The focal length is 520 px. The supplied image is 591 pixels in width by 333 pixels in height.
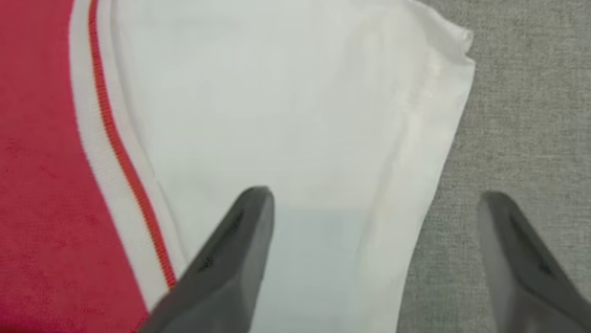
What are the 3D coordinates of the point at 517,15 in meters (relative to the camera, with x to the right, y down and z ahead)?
(0.077, -0.052, 0.169)

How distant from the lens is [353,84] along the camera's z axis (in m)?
0.166

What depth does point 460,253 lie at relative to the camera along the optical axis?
0.541ft

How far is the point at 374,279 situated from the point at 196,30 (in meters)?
0.098

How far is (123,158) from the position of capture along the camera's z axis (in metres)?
0.168

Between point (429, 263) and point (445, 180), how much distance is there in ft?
0.091

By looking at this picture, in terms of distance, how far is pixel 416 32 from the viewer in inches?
6.56

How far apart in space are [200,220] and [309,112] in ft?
0.160

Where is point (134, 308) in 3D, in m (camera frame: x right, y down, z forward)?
(-0.049, 0.044, 0.165)

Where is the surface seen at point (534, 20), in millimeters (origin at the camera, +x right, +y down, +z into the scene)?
(83, -51, 169)

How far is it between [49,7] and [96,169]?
0.054 meters

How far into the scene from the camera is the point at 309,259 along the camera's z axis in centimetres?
16.5

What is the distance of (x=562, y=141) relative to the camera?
166 millimetres

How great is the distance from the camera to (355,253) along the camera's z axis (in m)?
0.165

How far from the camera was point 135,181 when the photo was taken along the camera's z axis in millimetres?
168

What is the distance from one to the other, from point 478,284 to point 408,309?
2.5 centimetres

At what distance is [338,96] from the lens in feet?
0.546
